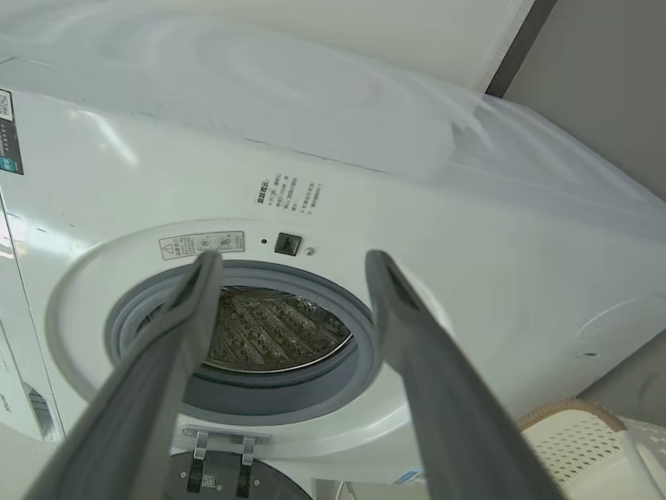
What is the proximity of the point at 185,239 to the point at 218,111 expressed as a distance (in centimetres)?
12.2

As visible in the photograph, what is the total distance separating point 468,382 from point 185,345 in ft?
0.198

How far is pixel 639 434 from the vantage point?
37.0cm

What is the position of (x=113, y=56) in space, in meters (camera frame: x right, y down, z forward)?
(-0.198, -0.175, 0.303)

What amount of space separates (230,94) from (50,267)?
0.234 metres

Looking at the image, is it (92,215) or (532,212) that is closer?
(92,215)

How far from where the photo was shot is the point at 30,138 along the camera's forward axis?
23.7 cm

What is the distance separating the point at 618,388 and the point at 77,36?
766mm

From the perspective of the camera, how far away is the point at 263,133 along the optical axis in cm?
27.6

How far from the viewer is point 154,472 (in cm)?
6.3

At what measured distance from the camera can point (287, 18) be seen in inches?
27.84

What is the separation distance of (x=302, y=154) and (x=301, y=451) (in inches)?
21.26

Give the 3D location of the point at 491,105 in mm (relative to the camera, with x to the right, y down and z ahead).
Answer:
(284, -262, 688)

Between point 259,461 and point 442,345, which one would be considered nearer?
point 442,345

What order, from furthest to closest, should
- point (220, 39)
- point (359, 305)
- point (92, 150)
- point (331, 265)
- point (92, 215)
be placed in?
point (220, 39) → point (359, 305) → point (331, 265) → point (92, 215) → point (92, 150)

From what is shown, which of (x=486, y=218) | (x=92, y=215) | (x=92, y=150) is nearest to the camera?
(x=92, y=150)

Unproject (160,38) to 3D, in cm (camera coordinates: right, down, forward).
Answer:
(-20.0, -24.7, 39.4)

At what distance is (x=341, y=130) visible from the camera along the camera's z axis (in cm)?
33.6

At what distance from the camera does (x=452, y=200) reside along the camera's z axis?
0.309 meters

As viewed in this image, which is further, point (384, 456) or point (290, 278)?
point (384, 456)

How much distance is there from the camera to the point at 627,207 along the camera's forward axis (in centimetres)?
41.5

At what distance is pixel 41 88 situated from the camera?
0.224 meters

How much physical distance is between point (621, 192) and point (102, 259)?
588mm
